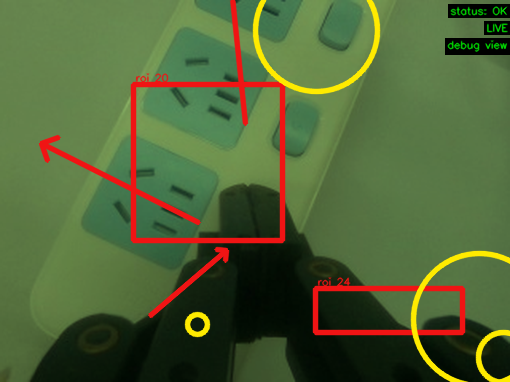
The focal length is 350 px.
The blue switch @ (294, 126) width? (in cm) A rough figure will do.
Something like 1 cm.

